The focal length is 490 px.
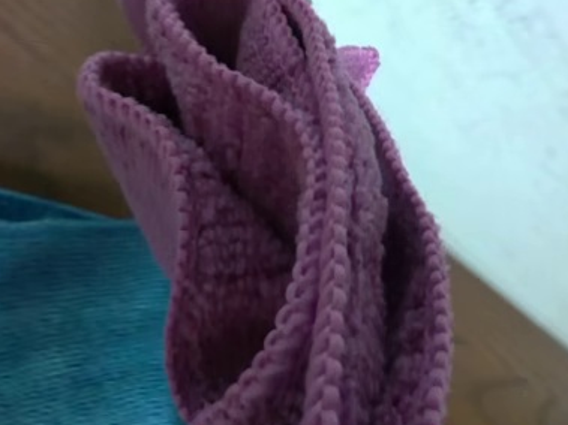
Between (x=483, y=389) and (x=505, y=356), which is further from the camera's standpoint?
(x=505, y=356)

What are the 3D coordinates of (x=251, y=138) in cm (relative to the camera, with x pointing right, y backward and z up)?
(-0.6, -8.9, 1.3)

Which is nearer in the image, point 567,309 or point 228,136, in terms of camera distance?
point 228,136

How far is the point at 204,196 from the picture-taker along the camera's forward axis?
88mm

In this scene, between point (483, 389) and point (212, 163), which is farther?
point (483, 389)

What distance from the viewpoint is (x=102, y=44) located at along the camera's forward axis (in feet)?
0.85

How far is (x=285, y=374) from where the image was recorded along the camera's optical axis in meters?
0.07

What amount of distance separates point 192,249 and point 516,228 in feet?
1.26

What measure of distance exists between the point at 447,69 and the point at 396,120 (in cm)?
5.5

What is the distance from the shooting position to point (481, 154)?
1.119 feet

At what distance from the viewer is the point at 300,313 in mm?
69

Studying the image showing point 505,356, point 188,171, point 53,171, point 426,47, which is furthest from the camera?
point 505,356

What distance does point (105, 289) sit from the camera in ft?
0.54

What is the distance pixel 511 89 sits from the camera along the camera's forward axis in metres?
0.29

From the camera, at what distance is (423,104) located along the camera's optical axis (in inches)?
12.36

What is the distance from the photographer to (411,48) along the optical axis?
28.1cm

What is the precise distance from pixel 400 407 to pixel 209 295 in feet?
0.12

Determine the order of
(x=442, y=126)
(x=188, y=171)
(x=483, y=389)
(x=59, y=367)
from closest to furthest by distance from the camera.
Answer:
(x=188, y=171) < (x=59, y=367) < (x=442, y=126) < (x=483, y=389)

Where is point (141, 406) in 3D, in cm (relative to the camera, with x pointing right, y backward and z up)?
(-4.6, -16.5, -6.4)

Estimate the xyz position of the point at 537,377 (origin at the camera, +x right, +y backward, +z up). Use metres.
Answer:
(0.272, -0.493, -0.178)

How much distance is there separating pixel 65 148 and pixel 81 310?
0.11m

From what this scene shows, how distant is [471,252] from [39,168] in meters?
0.36
